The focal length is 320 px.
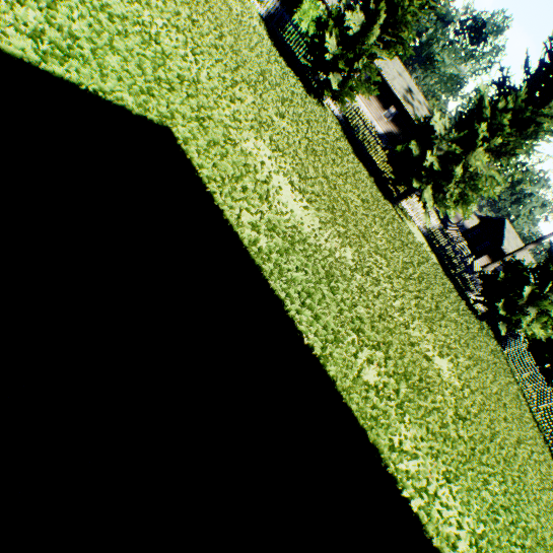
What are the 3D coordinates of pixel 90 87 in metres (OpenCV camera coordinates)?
(-2.31, -2.37, 4.30)

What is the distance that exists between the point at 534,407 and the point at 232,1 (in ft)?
82.0

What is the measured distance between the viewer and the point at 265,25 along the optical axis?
59.2 feet

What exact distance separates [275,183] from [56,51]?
404 cm

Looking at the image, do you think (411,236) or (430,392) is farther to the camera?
(411,236)

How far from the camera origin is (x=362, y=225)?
10.6 meters

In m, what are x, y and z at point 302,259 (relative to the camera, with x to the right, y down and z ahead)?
(0.51, -0.31, 5.95)

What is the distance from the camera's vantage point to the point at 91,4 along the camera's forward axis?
17.5 feet

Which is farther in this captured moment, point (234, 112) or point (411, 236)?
point (411, 236)

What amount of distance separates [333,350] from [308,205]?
4128 mm

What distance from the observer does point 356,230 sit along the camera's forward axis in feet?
31.2

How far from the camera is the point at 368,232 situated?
10879 millimetres

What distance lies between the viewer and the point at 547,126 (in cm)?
1417

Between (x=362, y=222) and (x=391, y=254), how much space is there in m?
1.68

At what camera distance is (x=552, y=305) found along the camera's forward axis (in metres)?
16.3

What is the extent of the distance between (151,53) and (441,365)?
9.79 metres

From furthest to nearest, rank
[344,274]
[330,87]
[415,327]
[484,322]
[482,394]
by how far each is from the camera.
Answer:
[484,322], [330,87], [482,394], [415,327], [344,274]

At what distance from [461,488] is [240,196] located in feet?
21.9

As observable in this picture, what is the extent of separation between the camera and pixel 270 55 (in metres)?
14.7

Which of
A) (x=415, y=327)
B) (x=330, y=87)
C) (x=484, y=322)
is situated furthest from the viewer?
(x=484, y=322)

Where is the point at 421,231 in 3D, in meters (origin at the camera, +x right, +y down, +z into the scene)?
(10.36, -3.13, 22.47)

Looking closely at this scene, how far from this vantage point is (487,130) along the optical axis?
1480 cm

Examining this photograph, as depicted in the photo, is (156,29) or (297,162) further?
(297,162)
